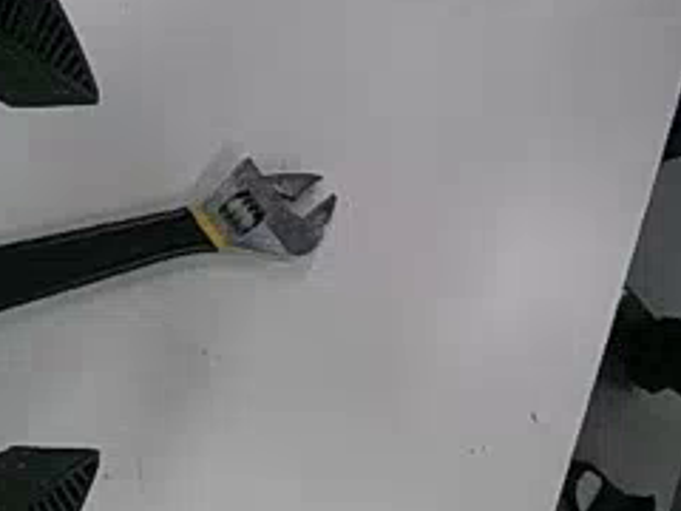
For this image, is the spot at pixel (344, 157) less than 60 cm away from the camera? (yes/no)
yes
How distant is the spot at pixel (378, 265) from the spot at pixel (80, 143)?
around 14.6 cm
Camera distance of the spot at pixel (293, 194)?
around 27.9 cm
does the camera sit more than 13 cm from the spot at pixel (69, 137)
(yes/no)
yes
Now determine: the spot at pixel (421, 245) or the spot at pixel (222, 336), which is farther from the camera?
the spot at pixel (421, 245)
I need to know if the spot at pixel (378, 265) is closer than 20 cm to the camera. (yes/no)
no
